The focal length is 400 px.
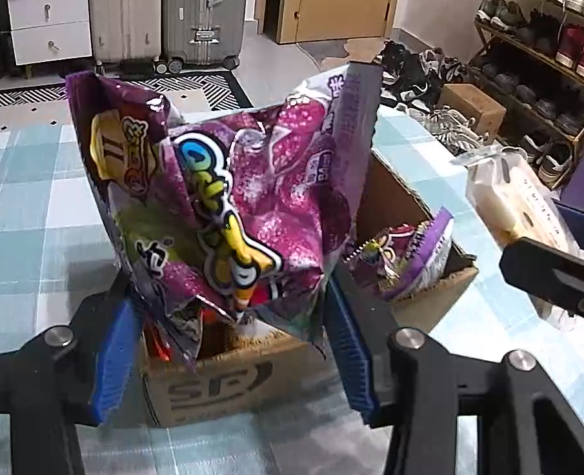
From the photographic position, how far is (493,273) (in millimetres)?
479

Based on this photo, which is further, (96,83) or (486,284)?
(486,284)

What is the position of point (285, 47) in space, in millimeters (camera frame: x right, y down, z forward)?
(-22, -1320, 2565)

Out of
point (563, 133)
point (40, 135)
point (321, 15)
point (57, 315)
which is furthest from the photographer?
point (321, 15)

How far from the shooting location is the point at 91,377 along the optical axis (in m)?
0.07

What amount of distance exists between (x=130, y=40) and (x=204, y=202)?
225.7cm

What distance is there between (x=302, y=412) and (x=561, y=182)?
6.871 feet

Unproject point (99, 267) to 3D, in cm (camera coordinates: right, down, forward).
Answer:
(-22.2, 4.2, 42.7)

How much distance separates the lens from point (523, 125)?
1.92 m

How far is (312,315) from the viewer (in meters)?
0.12

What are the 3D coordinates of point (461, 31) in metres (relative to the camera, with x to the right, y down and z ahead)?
(1.269, -1.388, 2.392)

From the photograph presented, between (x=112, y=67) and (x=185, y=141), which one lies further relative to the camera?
(x=112, y=67)

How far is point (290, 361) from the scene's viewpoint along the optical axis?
283 mm

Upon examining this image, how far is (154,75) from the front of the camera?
2.00 meters

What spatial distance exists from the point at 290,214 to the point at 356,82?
0.162ft

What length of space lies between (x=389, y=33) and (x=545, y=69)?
1638 mm

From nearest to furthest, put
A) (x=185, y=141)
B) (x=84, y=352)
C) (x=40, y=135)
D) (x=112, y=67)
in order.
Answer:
(x=84, y=352) → (x=185, y=141) → (x=40, y=135) → (x=112, y=67)

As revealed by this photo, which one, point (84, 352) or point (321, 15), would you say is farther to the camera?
point (321, 15)

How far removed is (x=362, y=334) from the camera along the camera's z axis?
0.10m

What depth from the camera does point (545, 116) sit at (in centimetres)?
172.6

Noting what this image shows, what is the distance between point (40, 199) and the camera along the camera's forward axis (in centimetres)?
48.0

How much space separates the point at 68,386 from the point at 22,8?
2.29 m

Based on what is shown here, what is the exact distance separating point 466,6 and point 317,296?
2924 millimetres
